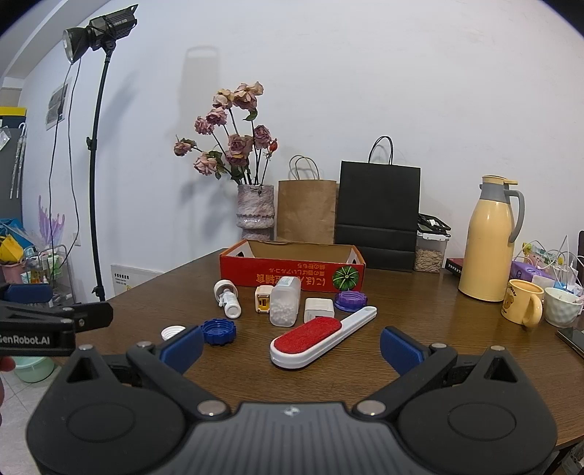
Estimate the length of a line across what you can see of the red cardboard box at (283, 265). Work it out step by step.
Real size ~ 32.4 cm
Edges: (219, 262), (363, 269)
Size in the image = sqrt((363 - 219)**2 + (269 - 262)**2) = 144 px
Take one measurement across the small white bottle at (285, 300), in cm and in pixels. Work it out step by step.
Real size ~ 4.7 cm
Edges: (270, 299), (299, 302)
Size in the image = sqrt((299 - 270)**2 + (302 - 299)**2) = 29 px
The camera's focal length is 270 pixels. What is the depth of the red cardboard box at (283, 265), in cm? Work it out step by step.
Depth = focal length * real size / size in the image = 270 * 32.4 / 144 = 60.8 cm
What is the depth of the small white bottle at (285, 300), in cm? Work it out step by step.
Depth = focal length * real size / size in the image = 270 * 4.7 / 29 = 43.8 cm
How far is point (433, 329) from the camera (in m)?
0.433
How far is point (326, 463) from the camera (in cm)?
3.9
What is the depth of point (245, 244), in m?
0.789
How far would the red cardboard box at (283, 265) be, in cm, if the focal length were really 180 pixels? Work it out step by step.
Depth = focal length * real size / size in the image = 180 * 32.4 / 144 = 40.5 cm
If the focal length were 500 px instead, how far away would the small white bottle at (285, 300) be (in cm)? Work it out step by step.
Depth = focal length * real size / size in the image = 500 * 4.7 / 29 = 81.0 cm
